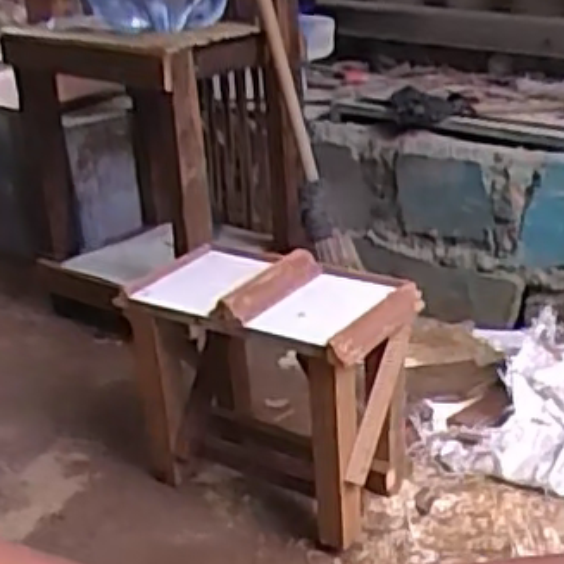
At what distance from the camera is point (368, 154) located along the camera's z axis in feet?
6.278

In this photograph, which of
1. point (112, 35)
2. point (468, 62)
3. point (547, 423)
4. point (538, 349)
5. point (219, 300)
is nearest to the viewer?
point (219, 300)

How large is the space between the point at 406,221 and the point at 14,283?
84.5 cm

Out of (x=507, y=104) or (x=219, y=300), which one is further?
(x=507, y=104)

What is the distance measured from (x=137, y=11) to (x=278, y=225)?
53.5 cm

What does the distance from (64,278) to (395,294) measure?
94.2 centimetres

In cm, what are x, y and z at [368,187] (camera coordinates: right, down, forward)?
(16.6, -18.1, 193.5)

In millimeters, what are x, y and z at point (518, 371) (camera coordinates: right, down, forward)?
(361, 137, 1521)

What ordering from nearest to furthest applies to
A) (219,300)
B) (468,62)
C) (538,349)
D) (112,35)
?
(219,300) < (538,349) < (112,35) < (468,62)

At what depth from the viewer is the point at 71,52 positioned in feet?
5.985

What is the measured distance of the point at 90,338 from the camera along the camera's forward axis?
1.933 metres

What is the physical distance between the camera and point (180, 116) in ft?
5.449

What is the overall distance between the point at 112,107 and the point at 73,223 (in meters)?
0.251

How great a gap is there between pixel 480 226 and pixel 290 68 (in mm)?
454

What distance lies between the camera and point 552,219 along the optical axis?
1.686 m

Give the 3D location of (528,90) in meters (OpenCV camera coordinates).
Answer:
(0.483, -0.377, 1.956)

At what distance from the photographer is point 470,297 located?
6.066 ft

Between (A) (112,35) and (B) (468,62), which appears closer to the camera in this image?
(A) (112,35)

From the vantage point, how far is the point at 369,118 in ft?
6.306

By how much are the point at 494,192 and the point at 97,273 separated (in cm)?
75.6

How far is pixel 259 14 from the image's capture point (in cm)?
181.0

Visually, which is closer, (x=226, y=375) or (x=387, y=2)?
(x=226, y=375)

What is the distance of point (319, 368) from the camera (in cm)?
121.0
